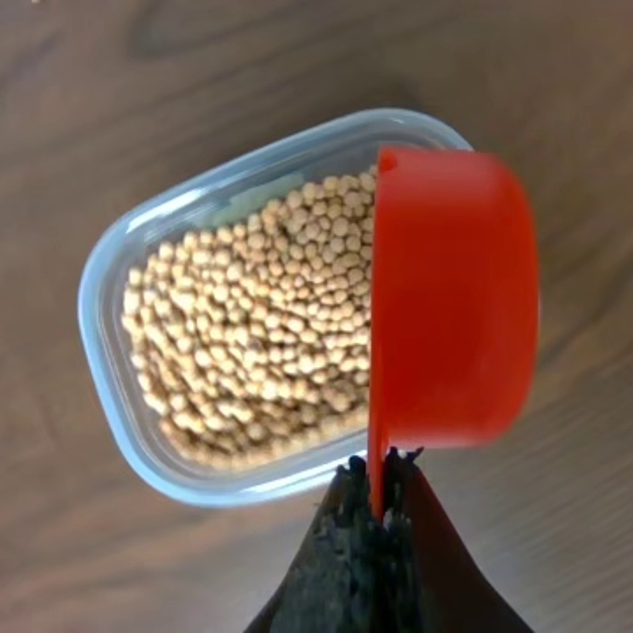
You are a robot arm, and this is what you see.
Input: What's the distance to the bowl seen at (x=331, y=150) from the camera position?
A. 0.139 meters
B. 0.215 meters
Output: B
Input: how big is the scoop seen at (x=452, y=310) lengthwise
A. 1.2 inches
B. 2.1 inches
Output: B
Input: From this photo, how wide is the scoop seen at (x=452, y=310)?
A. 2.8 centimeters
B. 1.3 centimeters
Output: A
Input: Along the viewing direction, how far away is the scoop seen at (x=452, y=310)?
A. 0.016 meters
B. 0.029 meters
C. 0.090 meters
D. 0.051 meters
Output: C
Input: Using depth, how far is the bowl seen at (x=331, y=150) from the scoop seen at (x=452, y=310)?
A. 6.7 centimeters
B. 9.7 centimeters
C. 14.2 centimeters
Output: C
